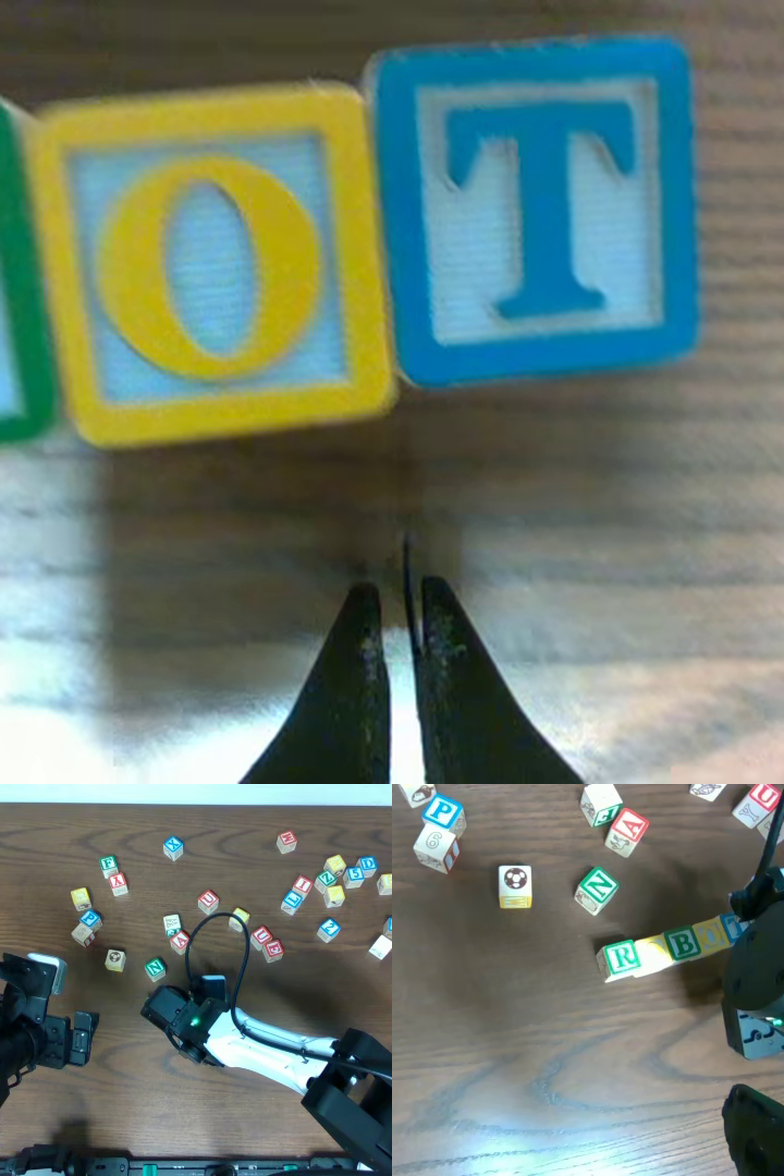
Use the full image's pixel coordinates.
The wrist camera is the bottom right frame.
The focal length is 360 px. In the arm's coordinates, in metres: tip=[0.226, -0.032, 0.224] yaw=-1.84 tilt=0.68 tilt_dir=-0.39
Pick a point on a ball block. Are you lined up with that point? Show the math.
Ball block: at (514, 884)
Going straight down, the gripper lands at: (524, 1073)
Offset right in the picture ≈ -0.014 m
Offset up in the picture ≈ 0.167 m
Picture right, in the arm's axes = (cos(yaw), sin(yaw)) = (cos(-1.84), sin(-1.84)) = (-0.266, -0.964)
Picture up, in the arm's axes = (-sin(yaw), cos(yaw)) = (0.964, -0.266)
Move = offset right * picture right + offset up * picture up = -0.014 * (-0.266, -0.964) + 0.167 * (0.964, -0.266) = (0.165, -0.031) m
Goal = tip + move = (0.226, -0.032) + (0.165, -0.031) = (0.391, -0.063) m
Distance to move = sqrt(0.165^2 + (-0.031)^2) = 0.168 m
Lined up (within 0.02 m)? 0.168 >= 0.02, so no
